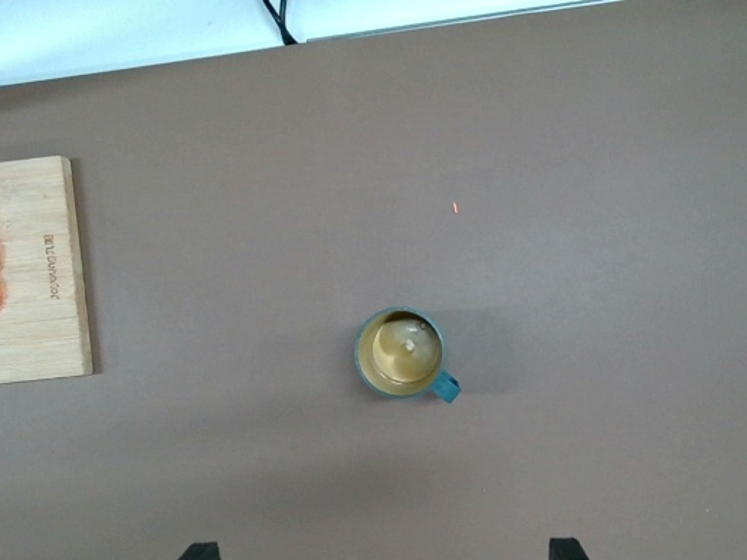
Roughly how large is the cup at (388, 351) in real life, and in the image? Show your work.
Physical size: about 9.2 cm
Opposite edges: (354, 348), (443, 356)
Apparent size = sqrt((443 - 354)^2 + (356 - 348)^2) = 89 px
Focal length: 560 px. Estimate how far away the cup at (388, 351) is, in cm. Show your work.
Distance = focal length * physical size / apparent size = 560 * 9.2 / 89 = 57.9 cm
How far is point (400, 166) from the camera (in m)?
0.589
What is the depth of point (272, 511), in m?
0.606
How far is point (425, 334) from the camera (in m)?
0.590
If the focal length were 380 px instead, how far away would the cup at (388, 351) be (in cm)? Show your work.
Distance = focal length * physical size / apparent size = 380 * 9.2 / 89 = 39.3 cm
